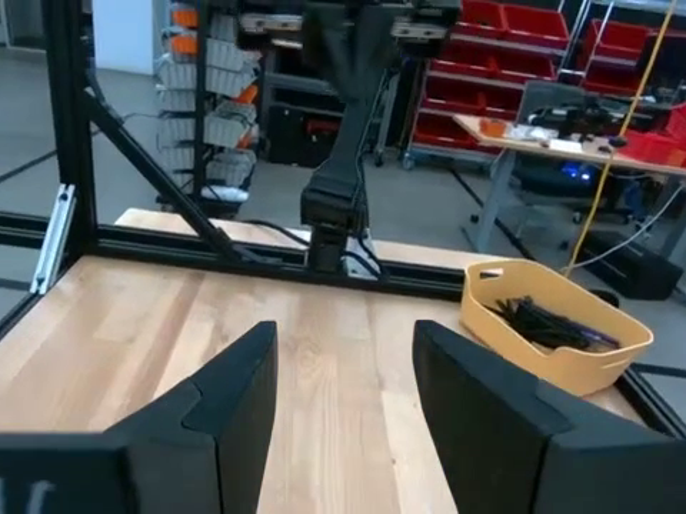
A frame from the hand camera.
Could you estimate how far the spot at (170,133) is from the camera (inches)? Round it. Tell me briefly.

About 99 inches.

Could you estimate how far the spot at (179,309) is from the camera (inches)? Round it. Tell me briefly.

About 22 inches.

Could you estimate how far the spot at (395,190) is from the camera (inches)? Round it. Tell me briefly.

About 149 inches.

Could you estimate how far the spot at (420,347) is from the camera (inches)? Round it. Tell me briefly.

About 4 inches.

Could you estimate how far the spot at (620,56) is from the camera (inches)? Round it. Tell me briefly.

About 164 inches.

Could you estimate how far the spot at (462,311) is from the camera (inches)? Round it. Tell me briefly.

About 25 inches.

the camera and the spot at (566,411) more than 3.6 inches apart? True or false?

False.

